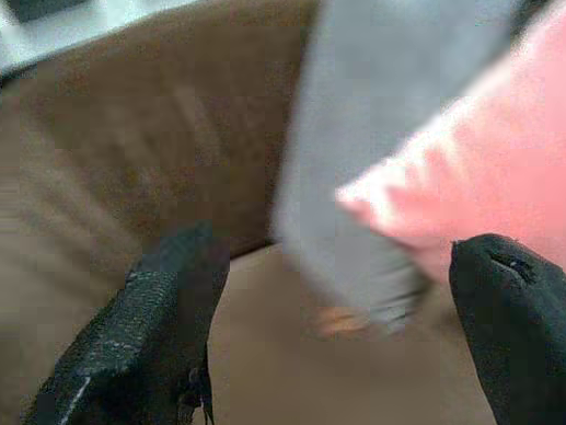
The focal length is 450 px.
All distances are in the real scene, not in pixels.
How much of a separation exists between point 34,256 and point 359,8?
508 mm

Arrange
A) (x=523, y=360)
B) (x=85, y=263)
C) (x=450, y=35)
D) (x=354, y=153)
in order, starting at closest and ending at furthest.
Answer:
(x=523, y=360)
(x=450, y=35)
(x=354, y=153)
(x=85, y=263)

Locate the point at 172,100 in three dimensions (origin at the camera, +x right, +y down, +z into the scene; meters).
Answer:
(-0.162, -0.165, 0.667)

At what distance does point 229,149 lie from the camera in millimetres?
681

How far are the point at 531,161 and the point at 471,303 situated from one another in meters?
0.18

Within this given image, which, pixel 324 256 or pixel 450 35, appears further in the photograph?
pixel 324 256

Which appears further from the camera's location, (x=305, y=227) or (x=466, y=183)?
(x=305, y=227)

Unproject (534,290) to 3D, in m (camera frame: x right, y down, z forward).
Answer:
(0.041, 0.013, 0.070)

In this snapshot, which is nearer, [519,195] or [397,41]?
[519,195]

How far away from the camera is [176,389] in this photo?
7.2cm

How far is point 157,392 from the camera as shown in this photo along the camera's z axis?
0.214 feet

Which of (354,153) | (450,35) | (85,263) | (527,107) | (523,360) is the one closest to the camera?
(523,360)

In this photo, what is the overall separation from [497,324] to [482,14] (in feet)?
1.24

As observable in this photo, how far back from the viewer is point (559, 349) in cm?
6.1

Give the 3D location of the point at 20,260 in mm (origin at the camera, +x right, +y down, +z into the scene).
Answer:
(-339, 62, 590)

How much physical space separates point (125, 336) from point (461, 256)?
0.07m

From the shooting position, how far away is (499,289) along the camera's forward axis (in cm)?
7.7

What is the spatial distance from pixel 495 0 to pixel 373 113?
0.456 ft

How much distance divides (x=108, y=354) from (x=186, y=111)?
642 mm

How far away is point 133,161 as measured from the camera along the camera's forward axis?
2.177 feet

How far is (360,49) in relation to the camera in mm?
431

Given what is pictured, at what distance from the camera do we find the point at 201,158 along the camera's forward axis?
68.1 cm

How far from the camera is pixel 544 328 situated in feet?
0.21
